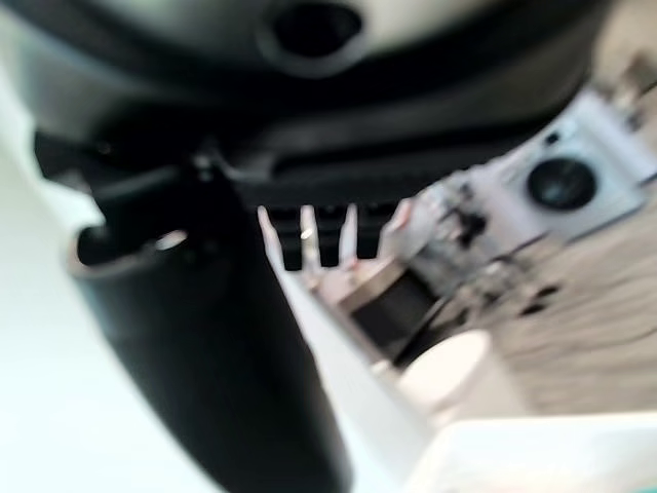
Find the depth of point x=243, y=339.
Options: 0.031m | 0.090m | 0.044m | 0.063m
0.063m

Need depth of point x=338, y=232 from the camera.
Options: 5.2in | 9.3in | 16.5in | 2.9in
5.2in

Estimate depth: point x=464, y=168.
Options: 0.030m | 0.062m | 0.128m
0.062m

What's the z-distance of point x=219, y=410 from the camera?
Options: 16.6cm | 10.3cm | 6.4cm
6.4cm

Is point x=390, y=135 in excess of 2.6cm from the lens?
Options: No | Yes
Yes

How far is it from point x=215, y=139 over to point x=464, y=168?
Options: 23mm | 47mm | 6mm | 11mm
47mm

